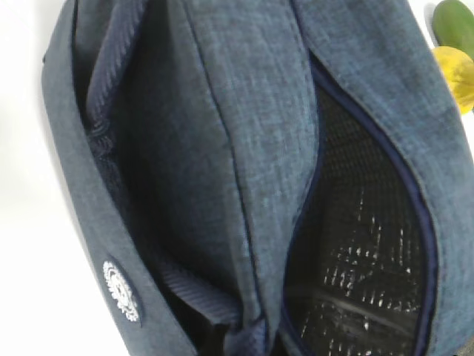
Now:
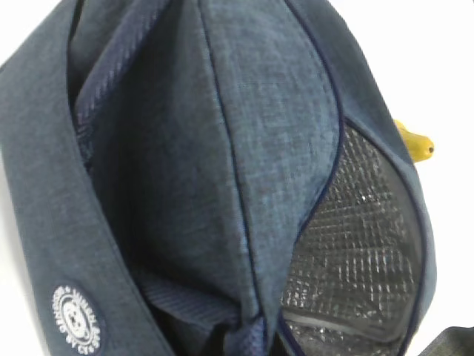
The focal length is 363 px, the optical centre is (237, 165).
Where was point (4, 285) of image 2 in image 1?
[49, 233]
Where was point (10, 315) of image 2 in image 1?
[57, 262]
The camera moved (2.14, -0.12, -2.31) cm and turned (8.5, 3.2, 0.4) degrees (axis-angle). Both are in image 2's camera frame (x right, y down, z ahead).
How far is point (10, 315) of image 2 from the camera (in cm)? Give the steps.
In image 1: (57, 262)
Lens distortion: small
With the camera's turn undone = (57, 262) rotated by (-8.5, -3.2, -0.4) degrees = (21, 328)
Parallax in y = 328 − 315 = 13 px
Pixels from centre = 328 − 165 = 163 px
Depth = (focal length × move down − pixels from centre × move ahead) ÷ parallax = (363 × (-0.12) − 163 × (-2.31)) ÷ 13 = (-43.56 − (-376.53)) ÷ 13 = 332.97 ÷ 13 = 25.6 cm
